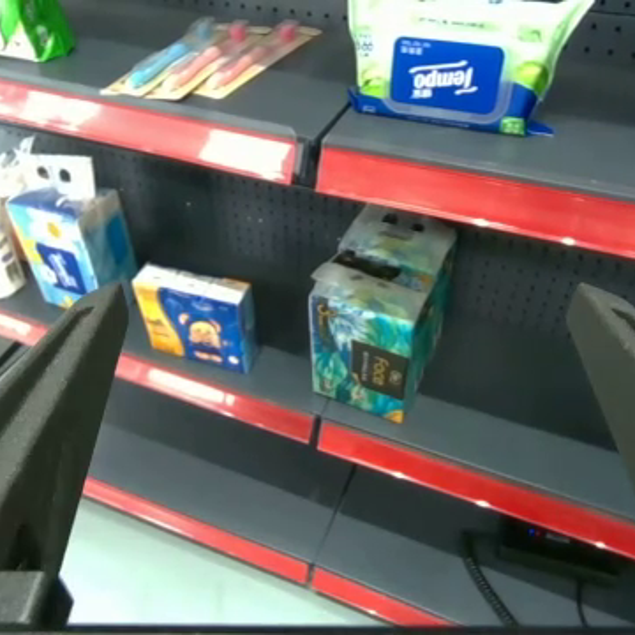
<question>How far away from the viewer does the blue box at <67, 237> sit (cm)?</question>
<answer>I'd estimate 77.3 cm.</answer>
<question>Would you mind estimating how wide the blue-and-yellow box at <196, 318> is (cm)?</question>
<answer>Probably around 15.7 cm.</answer>
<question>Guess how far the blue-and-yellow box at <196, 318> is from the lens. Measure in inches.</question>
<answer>I'd say 29.7 in.</answer>
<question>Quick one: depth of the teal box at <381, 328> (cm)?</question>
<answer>65.3 cm or so.</answer>
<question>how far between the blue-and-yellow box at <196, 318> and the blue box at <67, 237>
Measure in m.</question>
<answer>Close to 0.209 m.</answer>
